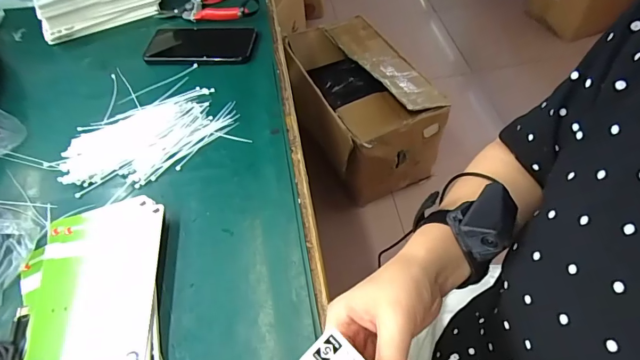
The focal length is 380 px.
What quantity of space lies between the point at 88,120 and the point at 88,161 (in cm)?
7.5

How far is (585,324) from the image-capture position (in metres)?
0.217

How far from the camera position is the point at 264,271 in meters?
0.354

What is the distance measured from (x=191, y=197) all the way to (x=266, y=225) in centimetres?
9.2

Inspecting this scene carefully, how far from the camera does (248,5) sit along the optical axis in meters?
0.580

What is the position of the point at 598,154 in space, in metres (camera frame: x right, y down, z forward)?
(0.177, -0.016, 0.243)

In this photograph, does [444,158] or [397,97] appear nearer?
[397,97]

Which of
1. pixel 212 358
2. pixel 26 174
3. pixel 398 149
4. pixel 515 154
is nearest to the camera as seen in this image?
pixel 212 358

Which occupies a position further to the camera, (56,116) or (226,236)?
(56,116)

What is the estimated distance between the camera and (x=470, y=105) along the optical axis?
1746 millimetres

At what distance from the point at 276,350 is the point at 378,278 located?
4.20 inches

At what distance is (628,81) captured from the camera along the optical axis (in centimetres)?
23.3

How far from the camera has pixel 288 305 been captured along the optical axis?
33.5cm

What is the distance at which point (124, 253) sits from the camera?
1.193 ft

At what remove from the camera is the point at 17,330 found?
0.288 metres

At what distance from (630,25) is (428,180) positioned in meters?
1.082

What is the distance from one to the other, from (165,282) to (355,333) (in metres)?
0.193

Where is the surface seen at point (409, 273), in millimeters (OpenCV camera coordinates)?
(65, 68, 279)

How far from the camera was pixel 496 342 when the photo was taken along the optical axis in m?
0.307

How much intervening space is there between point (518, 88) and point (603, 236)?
1772 mm

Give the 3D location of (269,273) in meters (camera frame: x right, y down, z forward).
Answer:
(-0.047, 0.086, 0.353)

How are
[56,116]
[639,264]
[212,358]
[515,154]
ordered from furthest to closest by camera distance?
[56,116], [515,154], [212,358], [639,264]

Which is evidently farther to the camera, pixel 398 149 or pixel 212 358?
pixel 398 149
